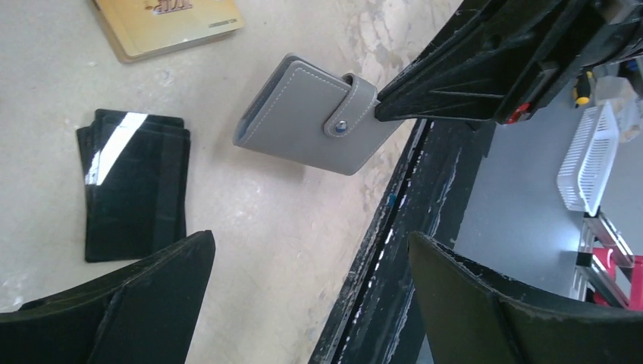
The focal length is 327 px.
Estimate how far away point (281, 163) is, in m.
0.296
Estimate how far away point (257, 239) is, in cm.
28.0
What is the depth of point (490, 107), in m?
0.217
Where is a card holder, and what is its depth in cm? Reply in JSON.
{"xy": [311, 117], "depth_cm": 20.8}
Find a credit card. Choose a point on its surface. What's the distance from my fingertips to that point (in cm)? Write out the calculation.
Where the fingertips would meet: at (308, 238), depth ~ 14.8 cm
Credit card: at (170, 23), depth ~ 23.3 cm
Ahead = object depth - fingertip depth = 23.3 - 14.8 = 8.5 cm
Right of the fingertips ~ -10.4 cm
Down from the fingertips ~ -14.1 cm
Distance = sqrt(ahead**2 + right**2 + down**2) = sqrt(8.5**2 + (-10.4)**2 + (-14.1)**2) = 19.5 cm
